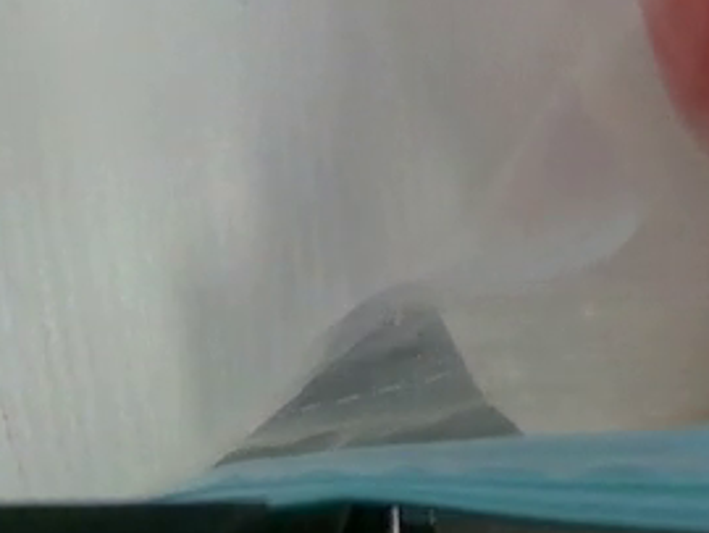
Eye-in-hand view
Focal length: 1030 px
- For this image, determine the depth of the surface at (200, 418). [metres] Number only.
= 0.206
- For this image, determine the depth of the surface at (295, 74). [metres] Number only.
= 0.201
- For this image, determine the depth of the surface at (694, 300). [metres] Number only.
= 0.208
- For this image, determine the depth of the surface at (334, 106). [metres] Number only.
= 0.202
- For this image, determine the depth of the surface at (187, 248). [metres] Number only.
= 0.203
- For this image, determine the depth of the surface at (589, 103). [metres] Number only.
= 0.204
